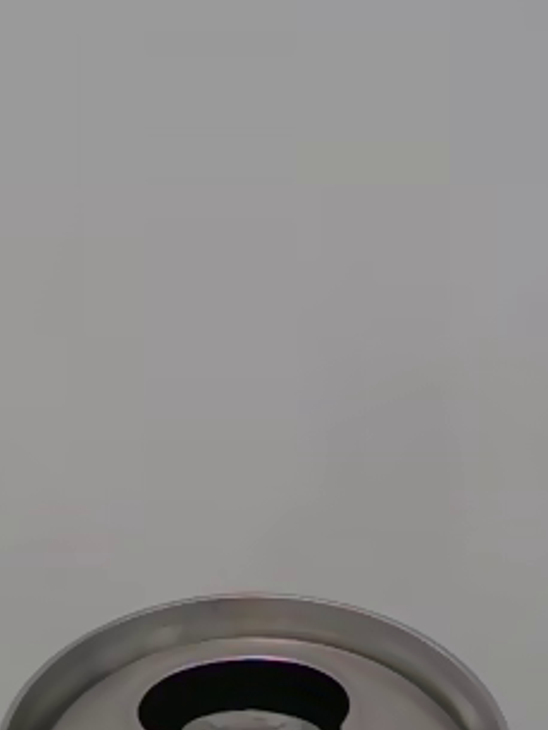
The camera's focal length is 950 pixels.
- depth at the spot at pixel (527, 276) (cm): 26.7
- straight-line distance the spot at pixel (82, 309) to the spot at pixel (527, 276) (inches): 5.0
